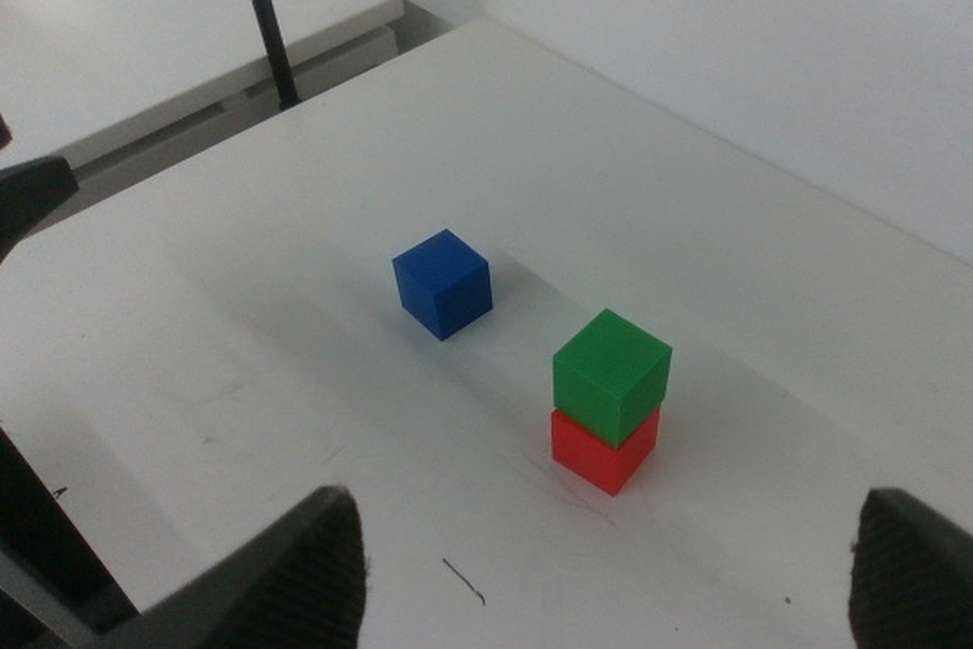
Depth-wise, along the approach, the red cube at pixel (602, 462) lies in front of the fingers by 33.8 cm.
